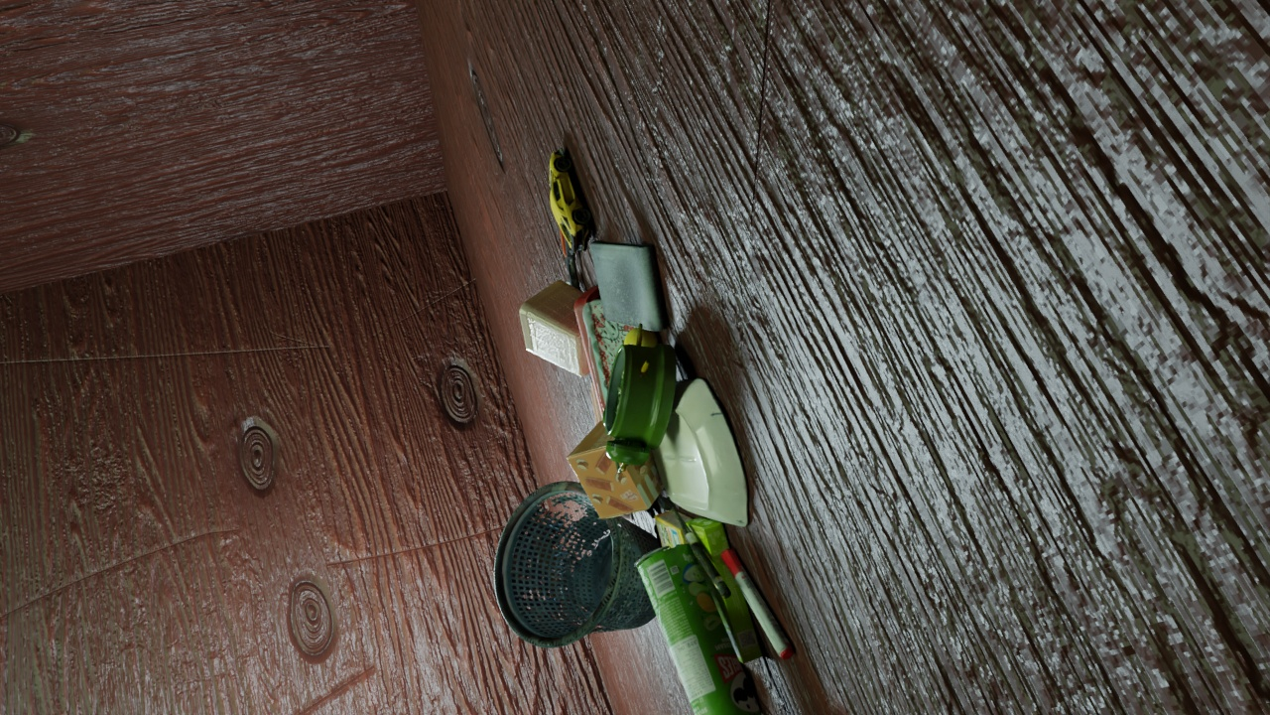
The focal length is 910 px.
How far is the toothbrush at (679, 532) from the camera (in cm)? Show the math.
Opposite edges: (655, 501), (729, 597)
Physical size across the line of sight ≈ 13.6 cm
Size in pixels = sqrt((729 - 655)^2 + (597 - 501)^2) = 121 px
Distance from the camera = focal length * physical size / size in pixels = 910 * 13.6 / 121 = 102.3 cm
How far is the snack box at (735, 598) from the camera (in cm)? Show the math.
Opposite edges: (701, 517), (757, 659)
Physical size across the line of sight ≈ 17.5 cm
Size in pixels = sqrt((757 - 701)^2 + (659 - 517)^2) = 153 px
Distance from the camera = focal length * physical size / size in pixels = 910 * 17.5 / 153 = 104.1 cm
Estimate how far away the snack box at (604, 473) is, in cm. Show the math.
Opposite edges: (576, 445), (649, 508)
Physical size across the line of sight ≈ 11.8 cm
Size in pixels = sqrt((649 - 576)^2 + (508 - 445)^2) = 96 px
Distance from the camera = focal length * physical size / size in pixels = 910 * 11.8 / 96 = 111.9 cm
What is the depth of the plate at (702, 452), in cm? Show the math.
Opposite edges: (689, 379), (726, 524)
Physical size across the line of sight ≈ 16.5 cm
Size in pixels = sqrt((726 - 689)^2 + (524 - 379)^2) = 150 px
Distance from the camera = focal length * physical size / size in pixels = 910 * 16.5 / 150 = 100.1 cm
